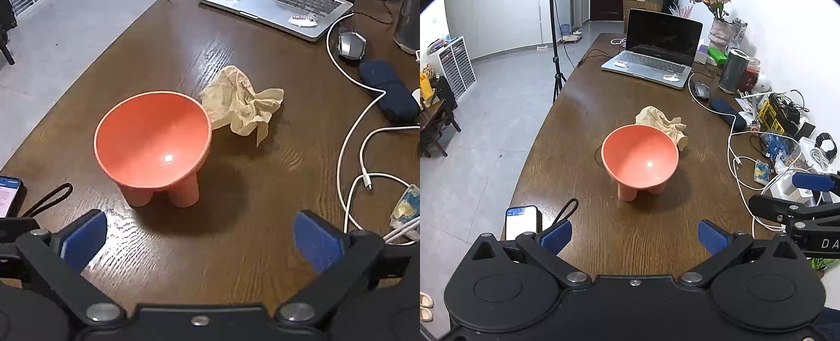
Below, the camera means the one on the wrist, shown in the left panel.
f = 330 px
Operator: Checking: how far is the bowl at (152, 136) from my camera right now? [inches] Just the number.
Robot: 15.7
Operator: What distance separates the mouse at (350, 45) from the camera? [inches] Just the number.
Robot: 20.6
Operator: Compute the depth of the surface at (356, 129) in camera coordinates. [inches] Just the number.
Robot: 17.5
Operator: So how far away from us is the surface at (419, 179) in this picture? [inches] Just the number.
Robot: 15.0
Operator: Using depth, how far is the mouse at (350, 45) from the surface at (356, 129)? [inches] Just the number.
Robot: 7.3
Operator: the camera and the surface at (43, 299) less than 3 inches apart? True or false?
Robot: true
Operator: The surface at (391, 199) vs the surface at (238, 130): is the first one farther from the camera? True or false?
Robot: false
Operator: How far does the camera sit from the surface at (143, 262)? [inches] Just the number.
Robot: 14.0
